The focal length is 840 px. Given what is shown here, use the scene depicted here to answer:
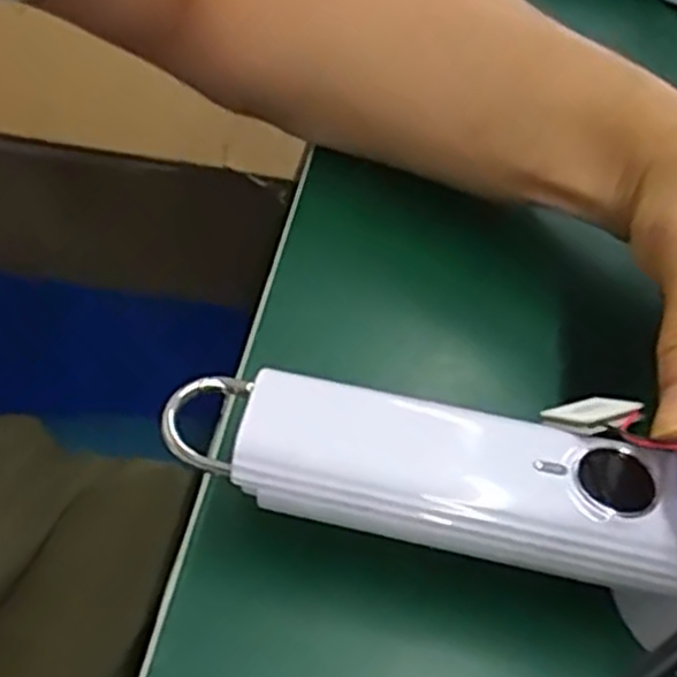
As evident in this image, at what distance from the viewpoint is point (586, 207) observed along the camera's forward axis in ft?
1.021

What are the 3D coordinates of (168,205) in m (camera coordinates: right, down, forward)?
(-0.139, -0.106, 0.681)

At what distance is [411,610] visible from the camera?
0.267 m

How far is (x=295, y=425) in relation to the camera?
229mm

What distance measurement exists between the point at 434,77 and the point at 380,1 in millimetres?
39

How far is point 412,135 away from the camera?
0.350 meters

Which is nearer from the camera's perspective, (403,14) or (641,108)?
(641,108)

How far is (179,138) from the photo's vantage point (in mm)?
593

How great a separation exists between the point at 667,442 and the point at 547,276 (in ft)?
0.586

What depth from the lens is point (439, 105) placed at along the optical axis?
13.29 inches

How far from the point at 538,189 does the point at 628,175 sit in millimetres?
40

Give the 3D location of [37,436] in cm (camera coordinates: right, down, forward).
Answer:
(-17.1, 5.6, 46.1)

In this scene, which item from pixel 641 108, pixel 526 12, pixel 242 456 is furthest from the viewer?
pixel 526 12

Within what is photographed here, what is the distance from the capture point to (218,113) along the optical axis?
1.909 ft

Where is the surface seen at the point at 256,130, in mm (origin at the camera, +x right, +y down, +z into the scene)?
(-58, -139, 579)

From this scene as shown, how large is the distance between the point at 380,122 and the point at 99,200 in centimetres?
40.5

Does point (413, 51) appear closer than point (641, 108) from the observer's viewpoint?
No

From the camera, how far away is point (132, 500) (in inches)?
16.54

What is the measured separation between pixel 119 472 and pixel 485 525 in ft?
0.870

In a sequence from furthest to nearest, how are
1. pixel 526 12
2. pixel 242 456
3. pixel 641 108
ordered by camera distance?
pixel 526 12, pixel 641 108, pixel 242 456

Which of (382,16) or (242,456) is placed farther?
(382,16)

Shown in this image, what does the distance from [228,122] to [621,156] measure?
346 mm

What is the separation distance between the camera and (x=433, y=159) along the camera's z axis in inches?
13.86
